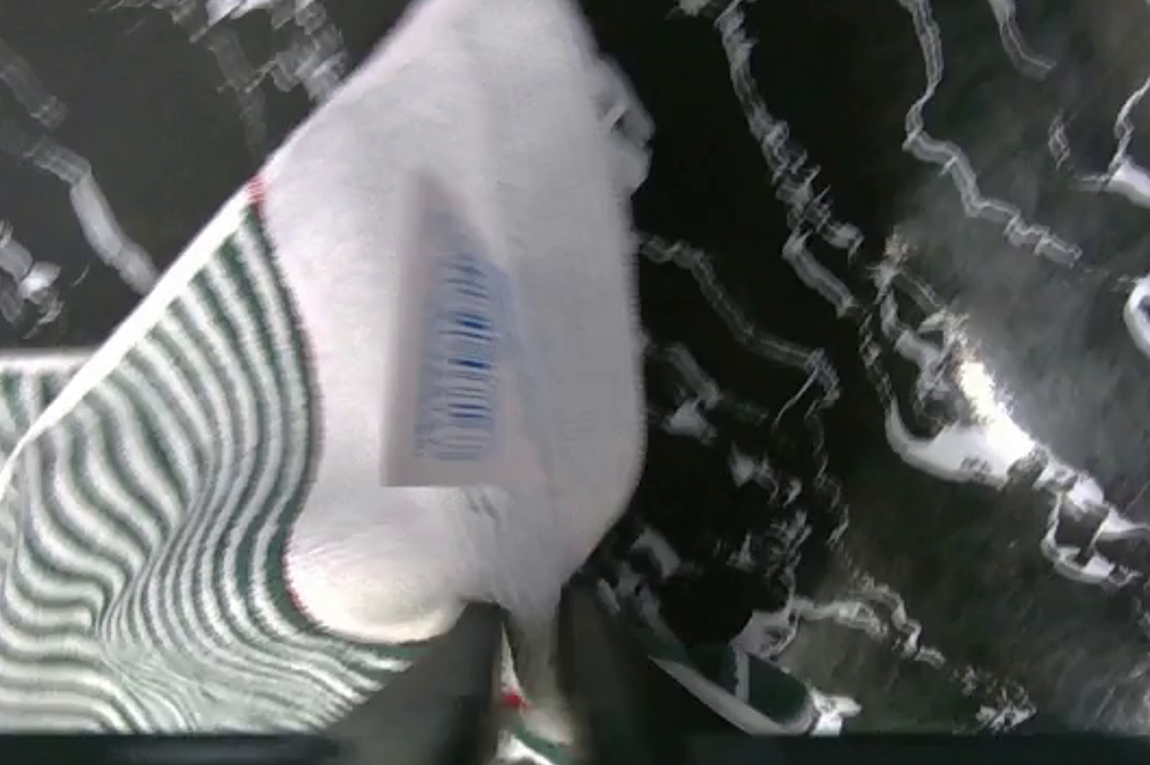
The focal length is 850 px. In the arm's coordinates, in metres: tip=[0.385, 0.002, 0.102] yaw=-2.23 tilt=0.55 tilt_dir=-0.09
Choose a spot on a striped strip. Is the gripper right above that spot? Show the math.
Striped strip: at (96, 535)
Spot straight below the gripper: (645, 419)
Error right in the picture ≈ -0.207 m
Error up in the picture ≈ -0.068 m
Picture right, in the arm's axes = (cos(yaw), sin(yaw)) = (cos(-2.23), sin(-2.23)) = (-0.612, -0.790)
Picture up, in the arm's axes = (-sin(yaw), cos(yaw)) = (0.790, -0.612)
Move = error right · picture right + error up · picture up = -0.207 · (-0.612, -0.790) + (-0.068) · (0.790, -0.612) = (0.073, 0.205) m
Target = tip + move = (0.385, 0.002) + (0.073, 0.205) = (0.458, 0.207) m
Length of the move = √(0.073² + 0.205²) = 0.218 m
Lined up (within 0.02 m)? 0.218 ≥ 0.02, so no
